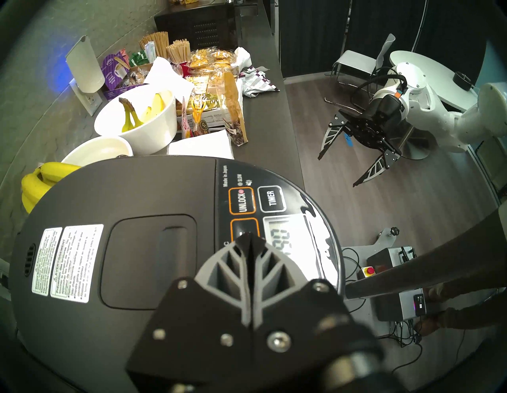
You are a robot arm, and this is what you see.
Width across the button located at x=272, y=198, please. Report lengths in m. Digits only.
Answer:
0.018
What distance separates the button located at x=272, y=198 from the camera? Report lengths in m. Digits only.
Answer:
0.137
